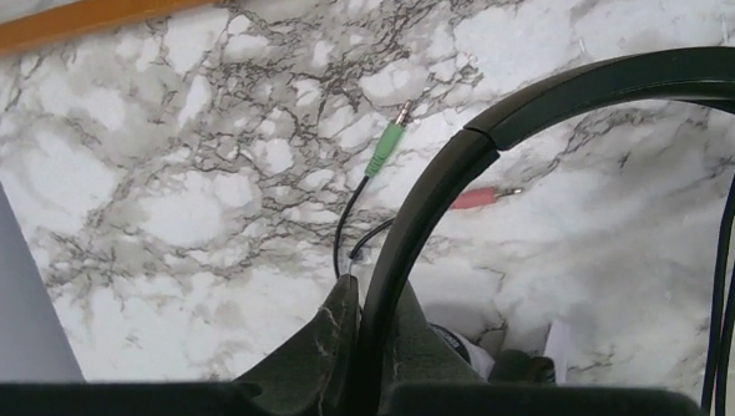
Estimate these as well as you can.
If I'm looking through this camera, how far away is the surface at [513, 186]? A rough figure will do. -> approximately 27 cm
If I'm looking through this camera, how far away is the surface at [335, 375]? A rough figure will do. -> approximately 8 cm
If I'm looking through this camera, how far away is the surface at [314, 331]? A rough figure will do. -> approximately 10 cm
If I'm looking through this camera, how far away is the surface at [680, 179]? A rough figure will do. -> approximately 23 cm
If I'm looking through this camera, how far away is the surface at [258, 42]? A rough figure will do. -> approximately 33 cm
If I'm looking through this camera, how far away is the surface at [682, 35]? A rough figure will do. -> approximately 22 cm
